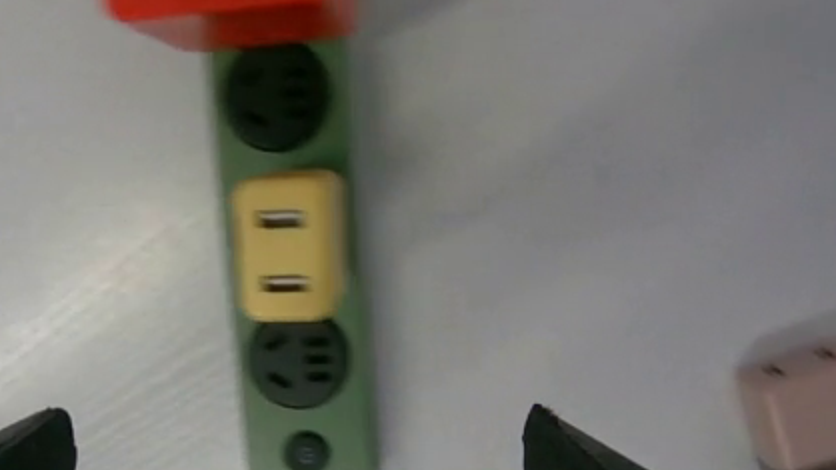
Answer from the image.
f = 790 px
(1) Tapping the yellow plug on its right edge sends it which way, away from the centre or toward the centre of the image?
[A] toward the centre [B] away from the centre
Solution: [B]
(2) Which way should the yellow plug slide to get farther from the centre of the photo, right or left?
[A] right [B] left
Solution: [B]
